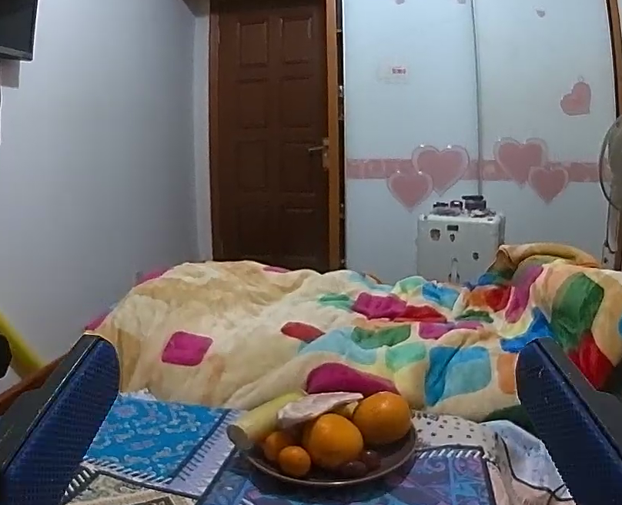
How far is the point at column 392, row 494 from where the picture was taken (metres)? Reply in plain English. It's about 0.42 meters away.
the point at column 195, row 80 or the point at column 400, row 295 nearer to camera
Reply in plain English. Pretty sure it's the point at column 400, row 295.
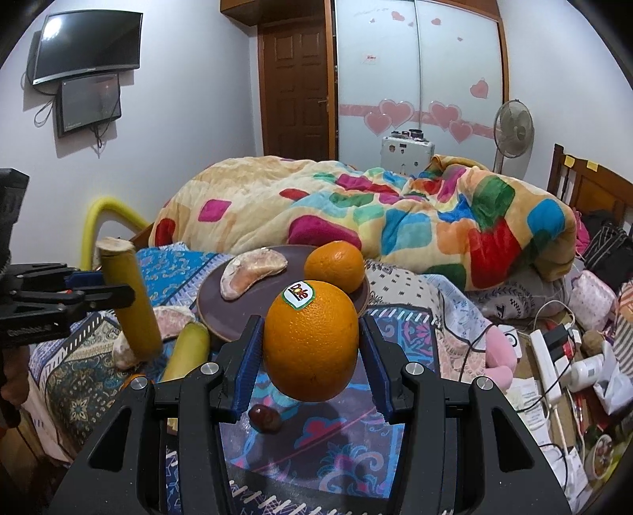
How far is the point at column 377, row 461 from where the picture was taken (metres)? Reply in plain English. It's about 0.12 meters away.
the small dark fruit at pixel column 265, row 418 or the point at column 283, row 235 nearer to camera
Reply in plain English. Pretty sure it's the small dark fruit at pixel column 265, row 418.
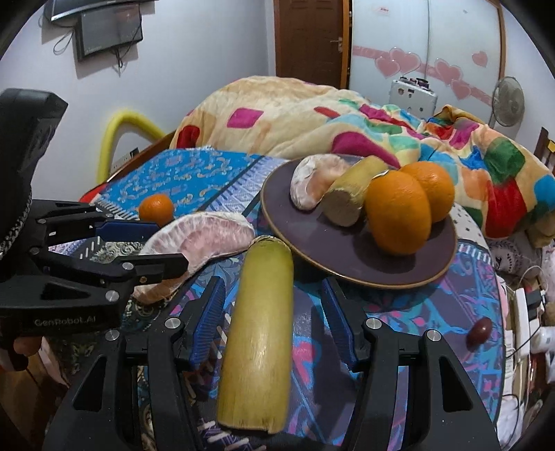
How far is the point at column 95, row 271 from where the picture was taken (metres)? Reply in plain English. It's about 0.08 meters away.
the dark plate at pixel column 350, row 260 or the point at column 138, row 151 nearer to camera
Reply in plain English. Pretty sure it's the dark plate at pixel column 350, row 260.
